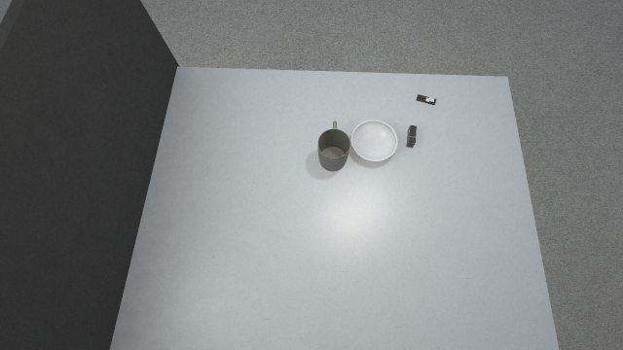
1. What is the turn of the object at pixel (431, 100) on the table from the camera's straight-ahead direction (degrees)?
68 deg
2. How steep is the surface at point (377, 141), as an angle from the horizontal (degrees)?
0 deg
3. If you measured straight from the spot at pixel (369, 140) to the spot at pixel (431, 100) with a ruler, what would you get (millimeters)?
226 mm
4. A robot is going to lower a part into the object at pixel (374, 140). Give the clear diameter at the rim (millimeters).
117 mm
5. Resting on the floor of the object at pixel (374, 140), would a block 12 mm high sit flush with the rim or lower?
Yes
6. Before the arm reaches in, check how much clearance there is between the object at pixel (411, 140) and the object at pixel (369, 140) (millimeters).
31 mm
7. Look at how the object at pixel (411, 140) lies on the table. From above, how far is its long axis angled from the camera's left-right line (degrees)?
80 deg
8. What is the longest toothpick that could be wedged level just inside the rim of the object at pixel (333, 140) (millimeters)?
80 mm
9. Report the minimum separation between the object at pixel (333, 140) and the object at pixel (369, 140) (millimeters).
17 mm
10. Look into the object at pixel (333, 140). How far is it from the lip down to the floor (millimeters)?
95 mm
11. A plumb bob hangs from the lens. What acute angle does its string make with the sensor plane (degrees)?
69 deg
